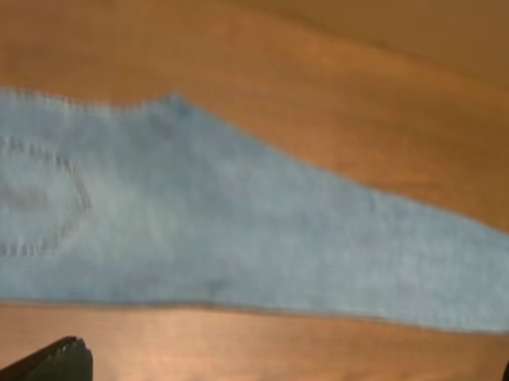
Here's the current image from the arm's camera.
Q: How far does the camera sit from the denim at (x=51, y=199), in meters? Number only.
A: 0.447
Q: What's the lateral misalignment of the denim at (x=51, y=199) relative to the jaws, in meters? Number only. Use signs: + is right.
A: -0.255
